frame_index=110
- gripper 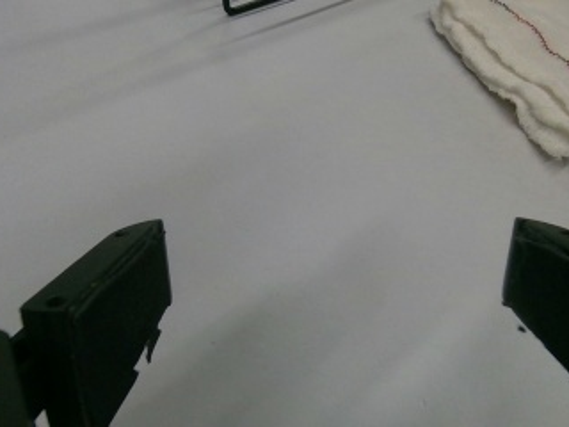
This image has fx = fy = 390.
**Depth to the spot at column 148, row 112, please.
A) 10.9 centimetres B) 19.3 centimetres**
B

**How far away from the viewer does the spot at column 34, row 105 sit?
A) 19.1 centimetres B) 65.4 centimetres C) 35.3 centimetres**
A

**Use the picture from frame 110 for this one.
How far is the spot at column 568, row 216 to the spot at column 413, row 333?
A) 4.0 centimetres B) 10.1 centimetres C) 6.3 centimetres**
B

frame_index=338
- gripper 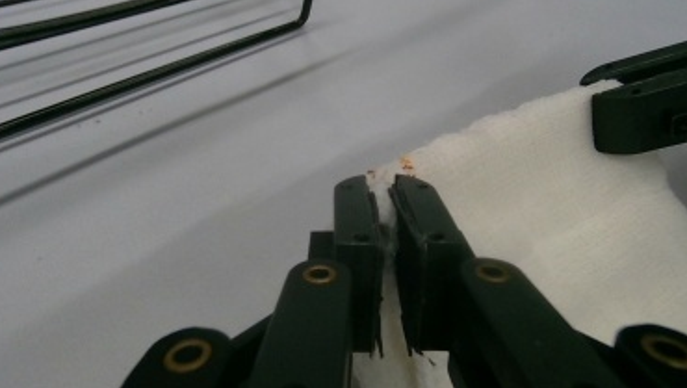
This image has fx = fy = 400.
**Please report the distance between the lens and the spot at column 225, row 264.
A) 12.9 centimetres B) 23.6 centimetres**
A

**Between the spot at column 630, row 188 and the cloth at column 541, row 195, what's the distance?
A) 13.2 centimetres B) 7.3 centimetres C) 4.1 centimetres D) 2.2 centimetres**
C

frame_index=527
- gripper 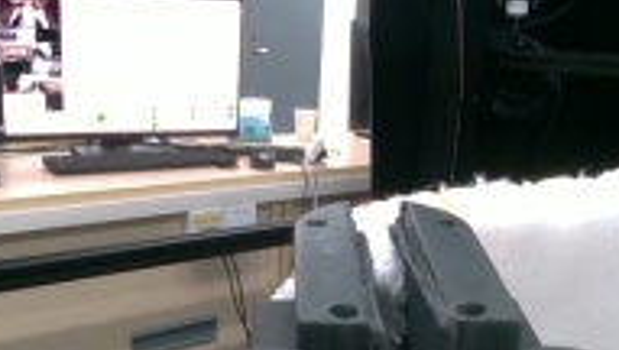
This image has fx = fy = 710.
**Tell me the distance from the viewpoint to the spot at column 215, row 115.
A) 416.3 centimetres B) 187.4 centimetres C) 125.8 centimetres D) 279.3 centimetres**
B

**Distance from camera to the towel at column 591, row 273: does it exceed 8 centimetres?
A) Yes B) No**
A

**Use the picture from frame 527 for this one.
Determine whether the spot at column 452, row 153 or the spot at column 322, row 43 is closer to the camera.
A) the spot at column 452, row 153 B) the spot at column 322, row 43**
A

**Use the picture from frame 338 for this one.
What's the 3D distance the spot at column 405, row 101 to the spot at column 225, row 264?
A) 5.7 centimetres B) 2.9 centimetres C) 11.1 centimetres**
C

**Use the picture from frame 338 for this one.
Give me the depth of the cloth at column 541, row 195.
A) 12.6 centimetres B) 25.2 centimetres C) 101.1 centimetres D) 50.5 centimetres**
A

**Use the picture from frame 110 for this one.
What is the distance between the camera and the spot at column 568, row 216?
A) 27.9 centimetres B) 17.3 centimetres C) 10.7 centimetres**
B

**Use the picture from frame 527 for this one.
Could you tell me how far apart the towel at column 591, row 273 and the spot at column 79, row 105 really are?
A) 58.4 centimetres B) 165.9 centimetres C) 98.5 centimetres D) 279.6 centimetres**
B

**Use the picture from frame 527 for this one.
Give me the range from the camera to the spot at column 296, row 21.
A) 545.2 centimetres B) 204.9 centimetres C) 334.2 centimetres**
A

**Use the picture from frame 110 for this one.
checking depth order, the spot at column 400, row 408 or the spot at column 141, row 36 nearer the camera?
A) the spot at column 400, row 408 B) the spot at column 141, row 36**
A

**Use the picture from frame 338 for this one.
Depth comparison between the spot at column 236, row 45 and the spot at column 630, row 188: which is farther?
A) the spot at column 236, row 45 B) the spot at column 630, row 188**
A

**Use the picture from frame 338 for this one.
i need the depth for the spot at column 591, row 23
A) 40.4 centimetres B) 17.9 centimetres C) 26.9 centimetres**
C

